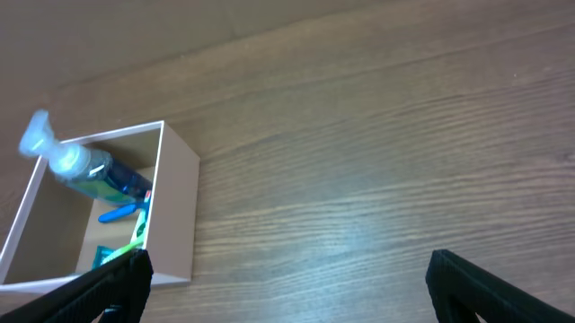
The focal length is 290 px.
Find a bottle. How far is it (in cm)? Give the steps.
Location: (84, 167)
Edges: (69, 186), (94, 149)
Apparent span = √((94 − 69)² + (186 − 149)²) = 45 px
Actual span ≈ 5.8 cm
Distance from the camera = focal length × actual span ÷ apparent span = 290 × 5.8 ÷ 45 = 37.4 cm
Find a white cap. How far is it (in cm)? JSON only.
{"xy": [66, 155], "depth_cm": 34.1}
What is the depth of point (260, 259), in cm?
36.8
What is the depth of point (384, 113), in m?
0.431
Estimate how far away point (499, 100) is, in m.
0.403
